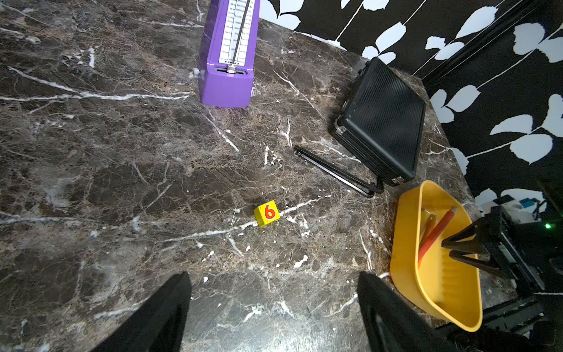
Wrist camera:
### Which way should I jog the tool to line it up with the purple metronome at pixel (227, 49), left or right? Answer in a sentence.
With respect to the fingers, the purple metronome at pixel (227, 49) is located on the left.

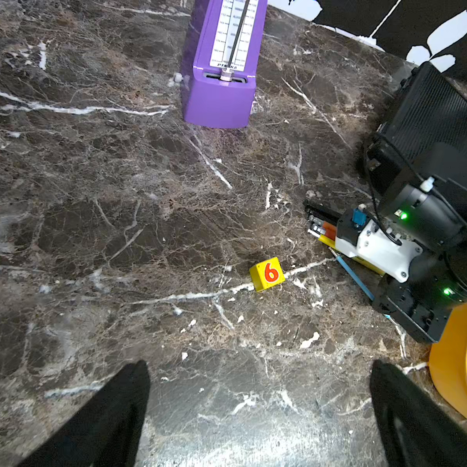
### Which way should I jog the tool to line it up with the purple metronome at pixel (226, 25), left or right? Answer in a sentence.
With respect to the fingers, the purple metronome at pixel (226, 25) is located on the left.

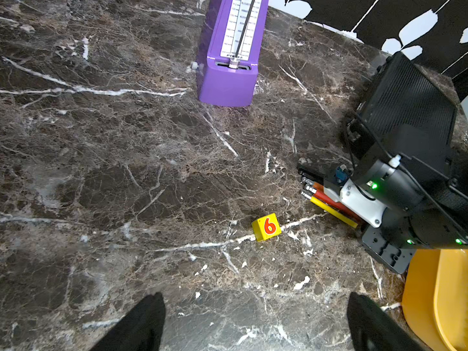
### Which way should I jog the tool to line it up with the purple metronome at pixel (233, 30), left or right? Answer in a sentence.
With respect to the fingers, the purple metronome at pixel (233, 30) is located on the left.

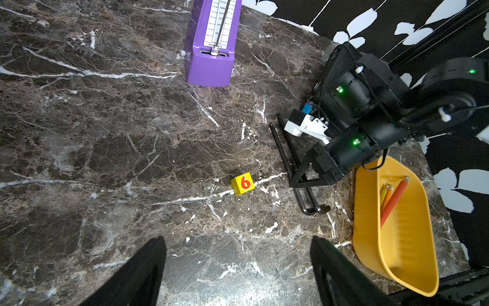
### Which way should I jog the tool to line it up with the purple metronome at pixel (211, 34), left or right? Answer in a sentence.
With respect to the fingers, the purple metronome at pixel (211, 34) is located on the left.

